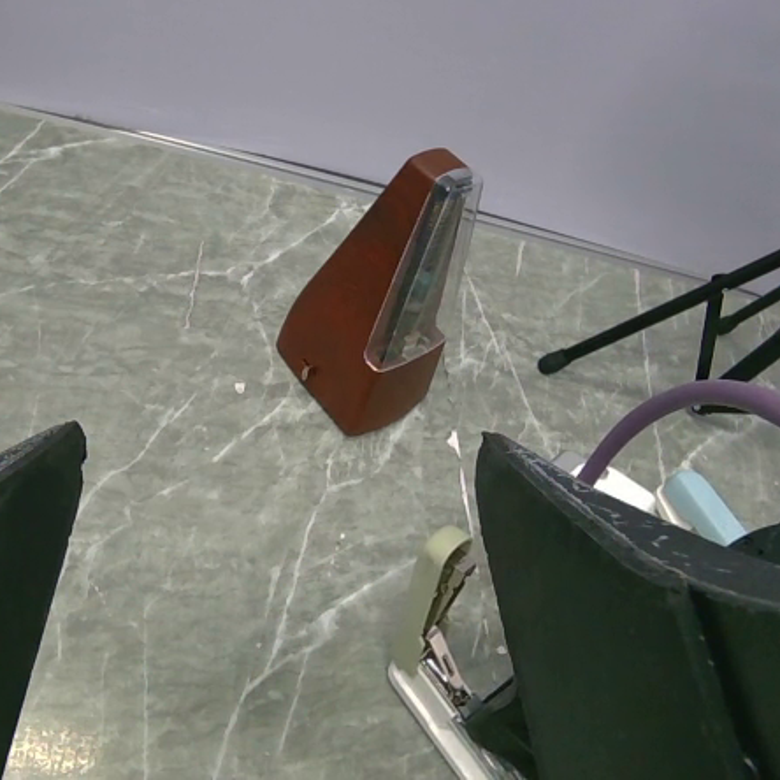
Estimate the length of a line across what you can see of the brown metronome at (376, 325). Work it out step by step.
Actual span ≈ 18.7 cm
Edges: (317, 399), (477, 202)
Span in pixels = sqrt((477 - 317)^2 + (399 - 202)^2) = 254 px
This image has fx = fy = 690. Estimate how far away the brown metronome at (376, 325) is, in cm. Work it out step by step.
Distance = focal length * actual span / span in pixels = 690 * 18.7 / 254 = 50.8 cm
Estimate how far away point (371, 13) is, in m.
0.611
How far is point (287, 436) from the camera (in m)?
0.508
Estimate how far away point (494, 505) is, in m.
0.132
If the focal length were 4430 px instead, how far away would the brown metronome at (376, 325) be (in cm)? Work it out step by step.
Distance = focal length * actual span / span in pixels = 4430 * 18.7 / 254 = 326.1 cm
